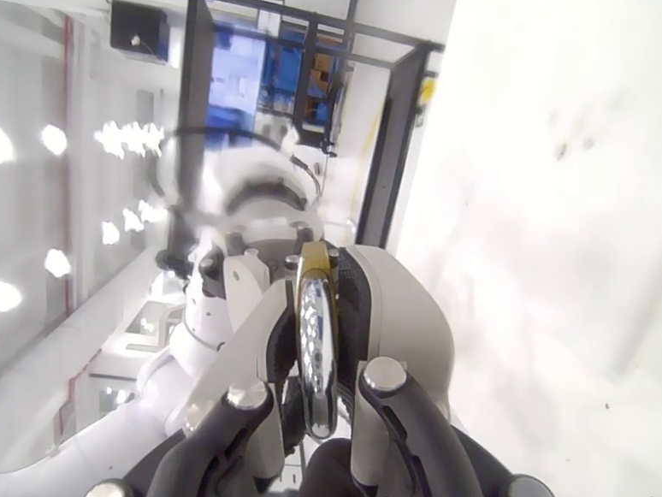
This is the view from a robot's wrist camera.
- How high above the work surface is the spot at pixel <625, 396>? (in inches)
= 0.0
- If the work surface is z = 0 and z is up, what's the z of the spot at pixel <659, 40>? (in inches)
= 0.0
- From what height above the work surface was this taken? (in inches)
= 7.6
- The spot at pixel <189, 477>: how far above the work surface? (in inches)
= 8.0
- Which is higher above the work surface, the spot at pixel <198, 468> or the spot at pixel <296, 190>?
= spot at pixel <198, 468>
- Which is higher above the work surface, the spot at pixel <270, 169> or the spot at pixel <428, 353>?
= spot at pixel <270, 169>
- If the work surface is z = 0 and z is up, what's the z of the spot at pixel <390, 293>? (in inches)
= 6.2
